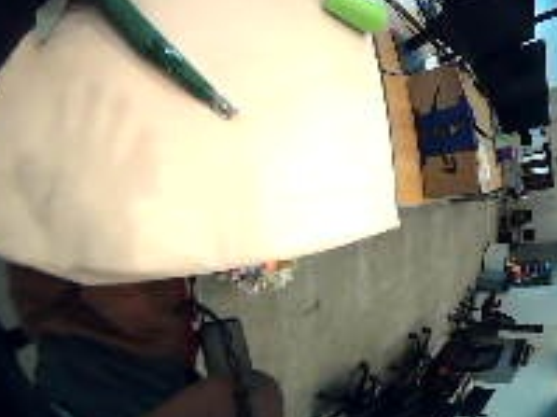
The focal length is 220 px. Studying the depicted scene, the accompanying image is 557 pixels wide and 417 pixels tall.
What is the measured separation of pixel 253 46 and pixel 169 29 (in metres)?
0.109

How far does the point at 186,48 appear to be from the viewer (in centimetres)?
18.4

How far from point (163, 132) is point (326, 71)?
0.262 metres

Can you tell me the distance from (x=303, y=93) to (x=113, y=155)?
247mm

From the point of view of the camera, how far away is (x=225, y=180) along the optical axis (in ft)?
0.744

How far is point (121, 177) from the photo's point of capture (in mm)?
172

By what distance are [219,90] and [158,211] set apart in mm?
144

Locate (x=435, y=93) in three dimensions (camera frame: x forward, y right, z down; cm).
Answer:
(48.2, 46.7, -31.1)

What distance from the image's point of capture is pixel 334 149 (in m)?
0.307

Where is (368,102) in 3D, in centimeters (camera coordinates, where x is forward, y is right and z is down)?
(35.2, 17.0, -19.2)

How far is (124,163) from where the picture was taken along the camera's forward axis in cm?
17.2

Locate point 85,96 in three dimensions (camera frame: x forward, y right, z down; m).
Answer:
(0.140, -0.185, -0.093)

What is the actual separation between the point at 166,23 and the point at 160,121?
12.2 cm

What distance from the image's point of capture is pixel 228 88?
21.6 centimetres

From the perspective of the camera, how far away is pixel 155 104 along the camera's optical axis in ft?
0.584

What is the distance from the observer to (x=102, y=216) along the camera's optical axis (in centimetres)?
16.6

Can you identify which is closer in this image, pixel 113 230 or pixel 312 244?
pixel 113 230

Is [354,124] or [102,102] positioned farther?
[354,124]

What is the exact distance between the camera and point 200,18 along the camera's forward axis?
0.608 feet

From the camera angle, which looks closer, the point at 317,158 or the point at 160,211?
the point at 160,211

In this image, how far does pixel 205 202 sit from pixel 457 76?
703mm
